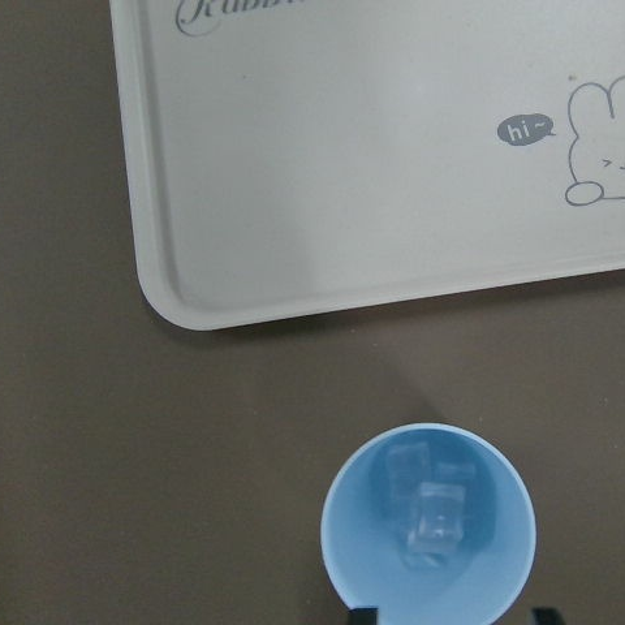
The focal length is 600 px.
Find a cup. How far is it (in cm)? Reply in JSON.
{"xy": [430, 520], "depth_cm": 29.4}
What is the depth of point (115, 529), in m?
0.305
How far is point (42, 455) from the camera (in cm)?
31.0
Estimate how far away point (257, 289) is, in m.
0.311
